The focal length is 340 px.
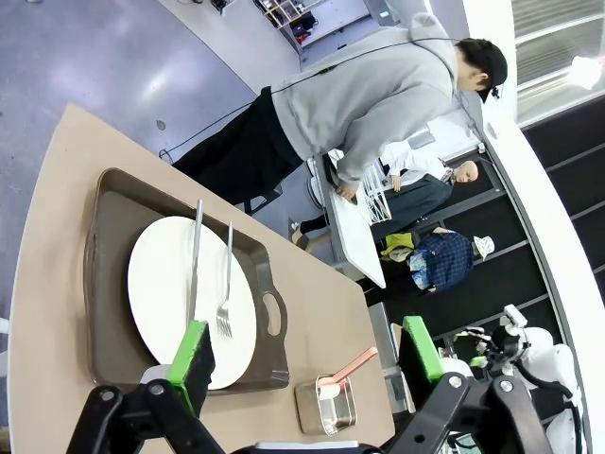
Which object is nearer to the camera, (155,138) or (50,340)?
(50,340)

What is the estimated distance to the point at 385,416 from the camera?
101.5cm

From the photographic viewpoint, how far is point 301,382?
2.173ft

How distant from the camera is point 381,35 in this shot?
37.13 inches

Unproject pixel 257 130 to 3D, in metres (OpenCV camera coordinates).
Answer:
(-0.144, -0.327, 1.072)

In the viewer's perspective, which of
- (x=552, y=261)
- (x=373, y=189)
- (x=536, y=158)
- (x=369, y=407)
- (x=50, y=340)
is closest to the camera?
(x=50, y=340)

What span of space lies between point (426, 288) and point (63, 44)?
335.2cm

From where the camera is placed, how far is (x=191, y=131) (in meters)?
2.065

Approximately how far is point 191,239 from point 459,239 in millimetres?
3108

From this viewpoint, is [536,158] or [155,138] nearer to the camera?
[155,138]

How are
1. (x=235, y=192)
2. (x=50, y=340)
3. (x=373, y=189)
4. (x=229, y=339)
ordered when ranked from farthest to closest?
(x=373, y=189) → (x=235, y=192) → (x=229, y=339) → (x=50, y=340)

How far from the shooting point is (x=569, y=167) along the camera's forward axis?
3.550 m

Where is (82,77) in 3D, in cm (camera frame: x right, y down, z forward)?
(-108.4, -76.6, 132.7)

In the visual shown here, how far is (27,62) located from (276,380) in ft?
5.283

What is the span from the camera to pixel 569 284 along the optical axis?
318.5 cm

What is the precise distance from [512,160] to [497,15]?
7.058 ft

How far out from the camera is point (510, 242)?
12.563ft

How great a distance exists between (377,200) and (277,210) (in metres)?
1.135

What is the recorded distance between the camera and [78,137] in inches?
15.20

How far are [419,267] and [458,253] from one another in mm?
447

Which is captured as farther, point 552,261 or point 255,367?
point 552,261

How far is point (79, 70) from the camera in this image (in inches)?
51.63

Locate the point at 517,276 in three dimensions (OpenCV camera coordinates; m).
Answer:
(2.696, 0.556, 3.682)
